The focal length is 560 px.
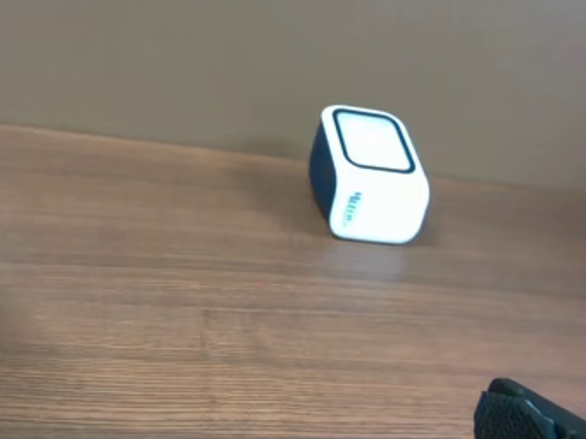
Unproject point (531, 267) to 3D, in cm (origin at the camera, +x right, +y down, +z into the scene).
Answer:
(22.3, 4.6, 57.6)

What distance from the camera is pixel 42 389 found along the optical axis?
0.962 ft

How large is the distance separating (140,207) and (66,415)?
23.2 centimetres

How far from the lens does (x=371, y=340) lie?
41.4 cm

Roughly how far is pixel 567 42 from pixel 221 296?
0.508 metres

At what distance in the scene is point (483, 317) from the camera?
0.478 m

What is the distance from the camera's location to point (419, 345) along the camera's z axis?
1.388 feet

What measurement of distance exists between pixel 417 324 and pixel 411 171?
15.3 centimetres

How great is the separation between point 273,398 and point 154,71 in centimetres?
37.9

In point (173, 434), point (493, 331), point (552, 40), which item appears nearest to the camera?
point (173, 434)

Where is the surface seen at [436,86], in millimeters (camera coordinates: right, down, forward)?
(159, -150, 664)

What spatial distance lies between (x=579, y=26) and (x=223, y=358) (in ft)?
1.832

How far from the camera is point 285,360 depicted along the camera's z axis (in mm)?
369

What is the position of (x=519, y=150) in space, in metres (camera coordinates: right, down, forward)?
(0.274, -0.085, 0.739)

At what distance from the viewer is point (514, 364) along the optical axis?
43.4cm

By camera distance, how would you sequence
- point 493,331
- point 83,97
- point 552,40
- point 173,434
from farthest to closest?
point 552,40 > point 83,97 > point 493,331 > point 173,434

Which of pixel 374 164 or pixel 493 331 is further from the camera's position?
pixel 374 164

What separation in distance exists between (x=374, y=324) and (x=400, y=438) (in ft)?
0.337

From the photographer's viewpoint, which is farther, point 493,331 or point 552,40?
point 552,40

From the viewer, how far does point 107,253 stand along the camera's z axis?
0.415 m

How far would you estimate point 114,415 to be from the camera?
29.4 centimetres

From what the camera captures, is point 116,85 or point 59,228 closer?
point 59,228

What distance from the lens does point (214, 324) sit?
0.381 m
